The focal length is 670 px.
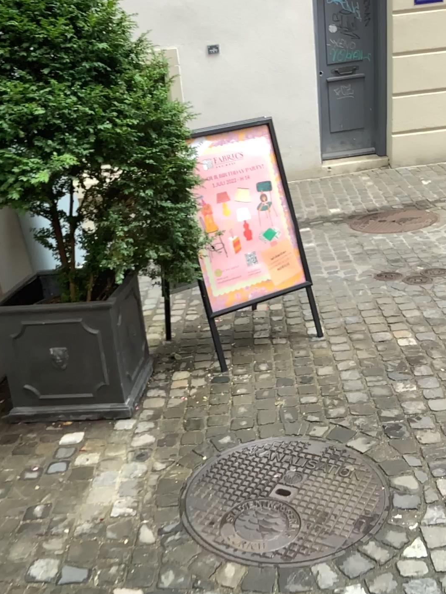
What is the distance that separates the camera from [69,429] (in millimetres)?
2899

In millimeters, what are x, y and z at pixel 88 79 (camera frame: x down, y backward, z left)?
(-847, -2637, 522)

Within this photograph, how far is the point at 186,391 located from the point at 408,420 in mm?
1016

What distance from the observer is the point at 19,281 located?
11.4ft

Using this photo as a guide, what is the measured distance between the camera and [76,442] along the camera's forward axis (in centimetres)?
279

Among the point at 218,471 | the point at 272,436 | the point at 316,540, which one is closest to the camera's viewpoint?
the point at 316,540

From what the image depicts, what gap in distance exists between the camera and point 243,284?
3315mm

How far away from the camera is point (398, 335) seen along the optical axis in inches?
134

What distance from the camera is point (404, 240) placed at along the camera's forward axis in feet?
16.3

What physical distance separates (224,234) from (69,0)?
1250mm

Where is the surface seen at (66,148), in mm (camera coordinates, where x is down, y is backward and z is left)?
(-550, -2510, 579)

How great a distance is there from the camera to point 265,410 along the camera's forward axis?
2877 mm

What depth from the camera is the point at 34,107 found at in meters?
2.44

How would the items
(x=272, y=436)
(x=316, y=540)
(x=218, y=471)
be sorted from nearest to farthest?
(x=316, y=540)
(x=218, y=471)
(x=272, y=436)

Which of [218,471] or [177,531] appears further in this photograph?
[218,471]

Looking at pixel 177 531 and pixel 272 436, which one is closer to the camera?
pixel 177 531

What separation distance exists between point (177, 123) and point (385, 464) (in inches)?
62.8

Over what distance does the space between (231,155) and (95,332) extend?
3.81ft

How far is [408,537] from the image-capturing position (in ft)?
6.70

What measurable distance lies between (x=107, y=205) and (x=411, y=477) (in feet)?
5.53

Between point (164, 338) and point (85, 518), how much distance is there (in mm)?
1490

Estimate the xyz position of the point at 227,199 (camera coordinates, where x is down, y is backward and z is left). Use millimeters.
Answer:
(-483, -3340, -24)
